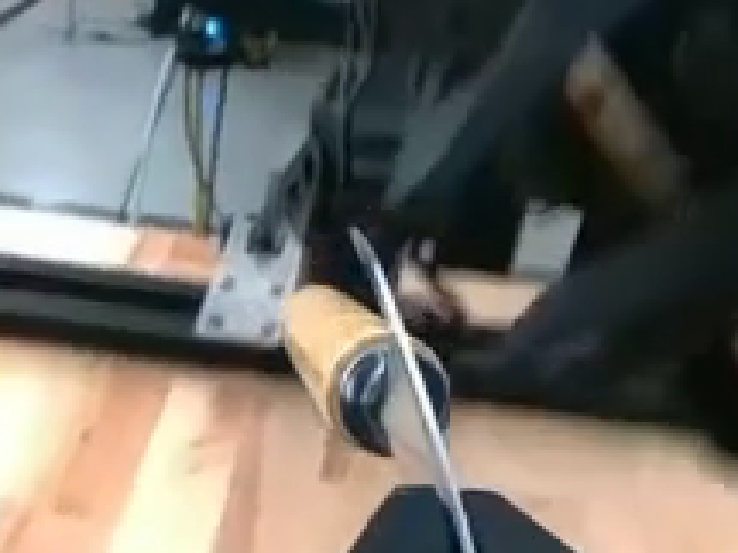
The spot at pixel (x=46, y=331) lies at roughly 634 millimeters from the camera.
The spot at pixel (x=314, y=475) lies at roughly 552 millimeters from the camera.
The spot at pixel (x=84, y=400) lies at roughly 585 millimeters from the camera.
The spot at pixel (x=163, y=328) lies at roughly 636 millimeters from the camera.
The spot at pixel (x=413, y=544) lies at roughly 89 millimeters from the camera.
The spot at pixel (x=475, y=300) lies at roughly 740 millimeters from the camera.
